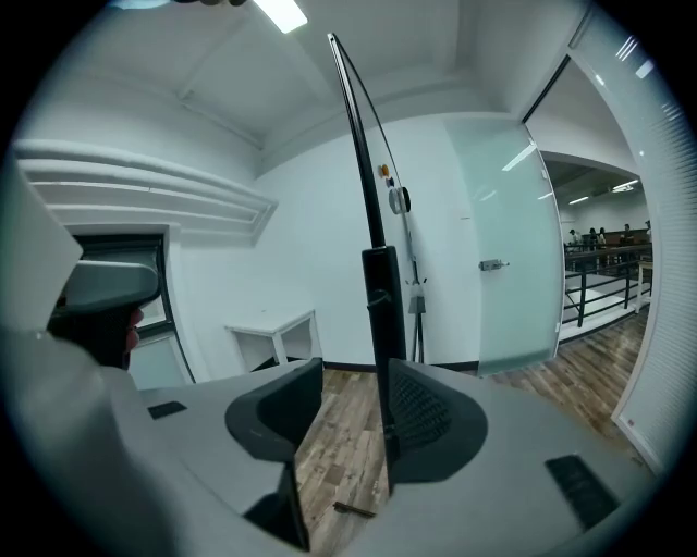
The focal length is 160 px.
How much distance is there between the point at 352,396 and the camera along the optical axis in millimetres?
1309

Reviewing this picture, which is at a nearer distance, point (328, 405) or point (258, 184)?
point (328, 405)

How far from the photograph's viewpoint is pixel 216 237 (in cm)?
146.7

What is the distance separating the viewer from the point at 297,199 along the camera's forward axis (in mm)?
1646

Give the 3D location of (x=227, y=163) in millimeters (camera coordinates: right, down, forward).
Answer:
(-1488, -1390, 1469)

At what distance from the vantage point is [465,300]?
46.97 inches

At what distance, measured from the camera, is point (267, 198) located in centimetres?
158.1

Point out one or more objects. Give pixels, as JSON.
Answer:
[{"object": "post", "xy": [381, 294]}]

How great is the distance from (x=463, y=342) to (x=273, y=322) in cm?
171.5

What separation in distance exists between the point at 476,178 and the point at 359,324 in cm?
167.7

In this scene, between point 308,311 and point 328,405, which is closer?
point 328,405

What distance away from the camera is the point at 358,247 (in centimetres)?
148.6

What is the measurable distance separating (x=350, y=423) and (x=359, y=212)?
175.6 centimetres

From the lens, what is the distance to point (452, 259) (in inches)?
47.03

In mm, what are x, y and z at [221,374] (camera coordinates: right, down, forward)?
(-1355, 1020, 1323)

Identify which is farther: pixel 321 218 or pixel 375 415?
pixel 321 218

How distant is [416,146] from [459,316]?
152.9cm

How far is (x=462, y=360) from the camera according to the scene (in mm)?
1268
